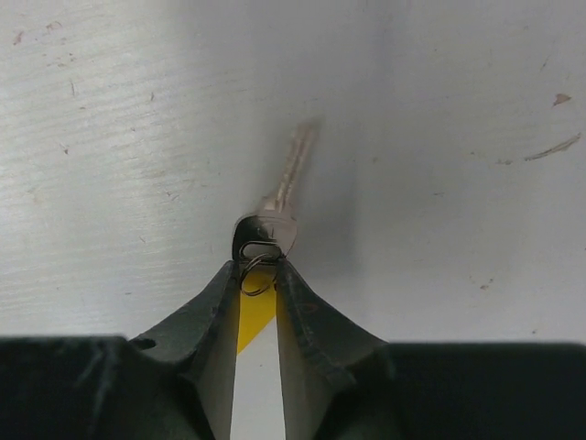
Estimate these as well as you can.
Measured only along the gripper's pointing direction, how far away from the fingertips is the silver key?
About 8 mm.
Looking at the image, how far left or right of the fingertips is the silver key?
Right: 4 mm.
